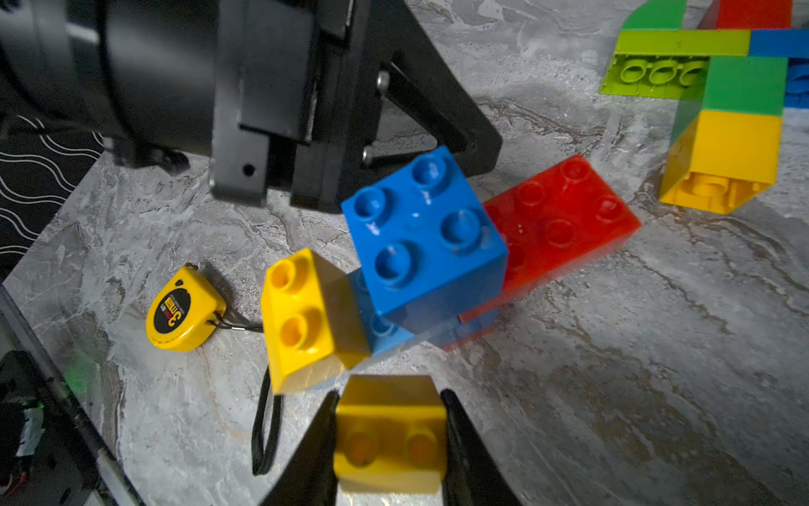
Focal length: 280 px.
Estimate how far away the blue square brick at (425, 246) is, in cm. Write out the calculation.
Actual size ≈ 3.4 cm
Opposite edges: (365, 281), (486, 212)
Size in pixels = sqrt((486 - 365)^2 + (281 - 212)^2) = 139 px
Distance from the camera = focal length * actual size / size in pixels = 280 * 3.4 / 139 = 6.8 cm
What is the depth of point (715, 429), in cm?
13.6
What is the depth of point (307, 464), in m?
0.066
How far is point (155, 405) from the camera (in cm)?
23.3
